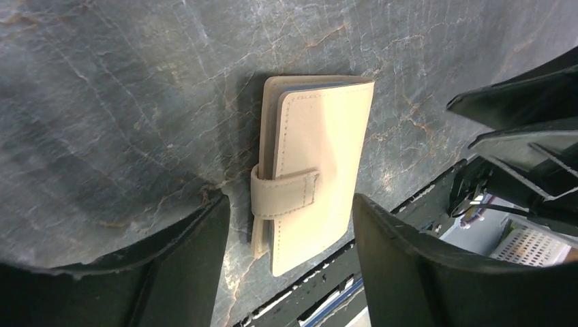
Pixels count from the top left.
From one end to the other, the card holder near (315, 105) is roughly 4.4 inches.
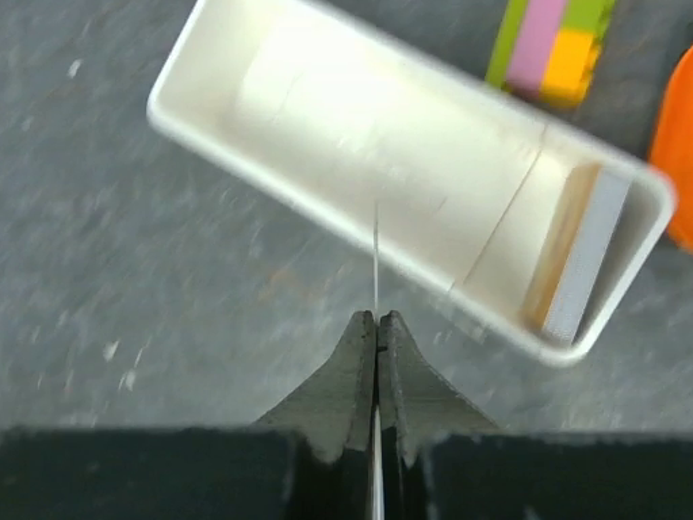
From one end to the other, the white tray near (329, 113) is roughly 10.7 inches.
